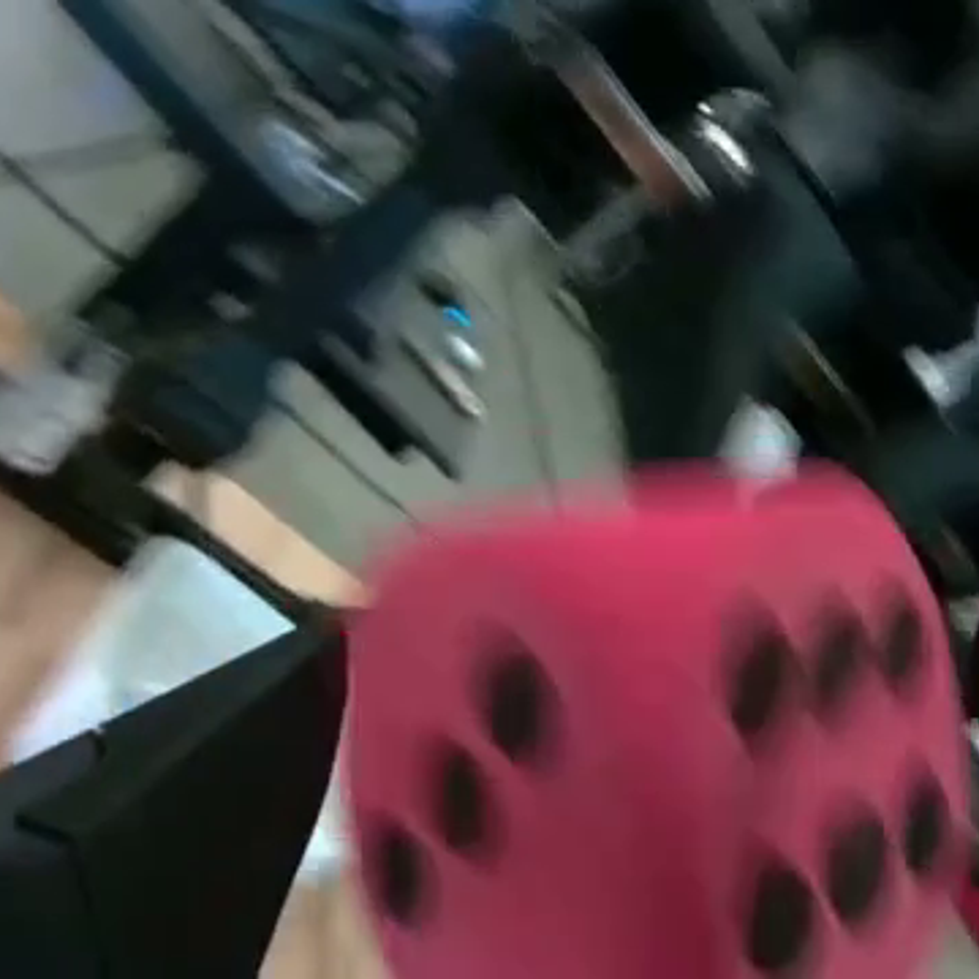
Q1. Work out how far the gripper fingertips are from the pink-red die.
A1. 1.5 cm

